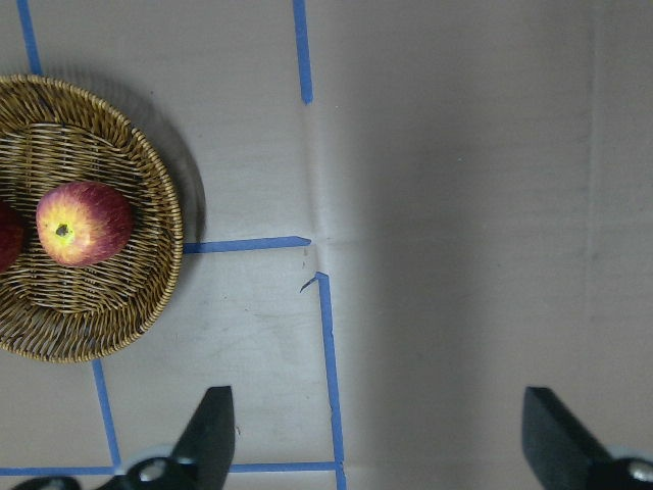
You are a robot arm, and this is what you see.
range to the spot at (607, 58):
38.1 centimetres.
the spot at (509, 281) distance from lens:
43.1 centimetres.
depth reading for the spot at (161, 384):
47.9 centimetres.
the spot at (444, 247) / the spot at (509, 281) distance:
6.7 centimetres.
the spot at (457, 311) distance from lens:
44.1 centimetres.
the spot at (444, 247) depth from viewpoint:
42.7 centimetres.
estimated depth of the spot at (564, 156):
40.1 centimetres.
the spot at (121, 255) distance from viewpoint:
44.1 centimetres.
